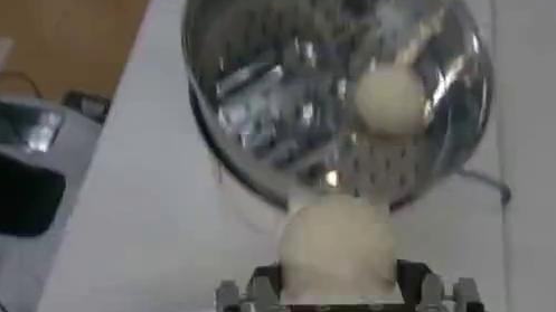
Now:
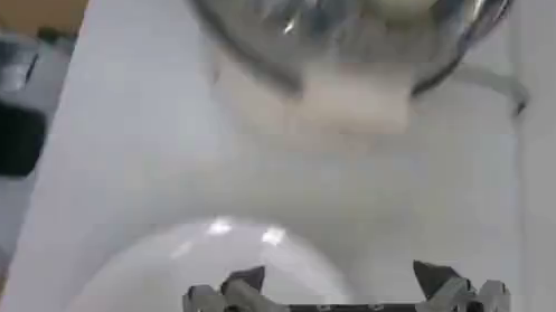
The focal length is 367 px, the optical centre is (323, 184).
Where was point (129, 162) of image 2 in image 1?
[137, 253]
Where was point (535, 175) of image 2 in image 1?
[524, 266]
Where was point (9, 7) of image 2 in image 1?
[44, 71]
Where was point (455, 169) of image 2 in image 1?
[446, 261]
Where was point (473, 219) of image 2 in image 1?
hidden
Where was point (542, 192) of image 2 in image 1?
[531, 284]
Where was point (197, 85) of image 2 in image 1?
[205, 179]
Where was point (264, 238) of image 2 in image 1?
out of view
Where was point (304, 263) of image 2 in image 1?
out of view
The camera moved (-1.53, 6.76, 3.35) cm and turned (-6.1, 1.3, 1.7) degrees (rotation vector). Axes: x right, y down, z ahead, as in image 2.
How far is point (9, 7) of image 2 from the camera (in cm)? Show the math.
Match in image 1: (44, 71)
Lens distortion: too large to triangulate
Depth by eye ≈ 109.9 cm
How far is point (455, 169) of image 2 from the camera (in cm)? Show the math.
Match in image 1: (446, 261)
Lens distortion: small
Without the rotation = (446, 261) rotated by (6.1, -1.3, -1.7) degrees = (437, 217)
Disparity in y = 217 - 169 = 48 px
Pixels from centre = 217 - 184 = 33 px
Depth = (focal length * move down - pixels from centre * move ahead) / disparity = (367 * 6.76 - 33 * 3.35) / 48 = (2480.92 - 110.55) / 48 = 2370.37 / 48 = 49.4 cm
